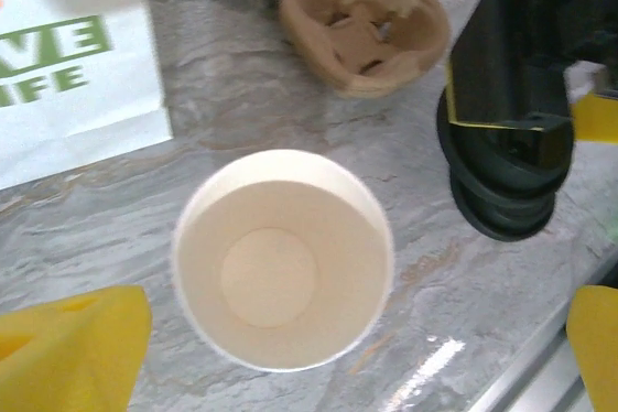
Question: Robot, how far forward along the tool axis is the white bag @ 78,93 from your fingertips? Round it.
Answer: 0.12 m

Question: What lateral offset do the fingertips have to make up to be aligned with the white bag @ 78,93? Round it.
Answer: Left 0.13 m

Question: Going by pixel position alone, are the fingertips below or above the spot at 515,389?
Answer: Above

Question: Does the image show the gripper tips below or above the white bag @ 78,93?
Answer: Below

